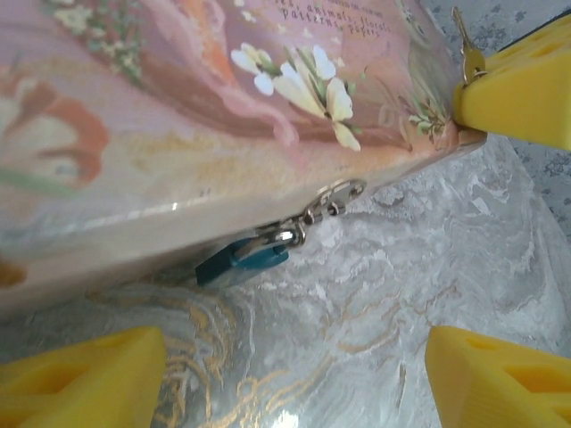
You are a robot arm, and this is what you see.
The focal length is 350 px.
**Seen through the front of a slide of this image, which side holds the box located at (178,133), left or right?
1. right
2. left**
2

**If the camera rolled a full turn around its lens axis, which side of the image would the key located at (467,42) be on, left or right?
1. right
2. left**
1

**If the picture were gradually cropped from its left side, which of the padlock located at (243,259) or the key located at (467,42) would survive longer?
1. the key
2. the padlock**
1

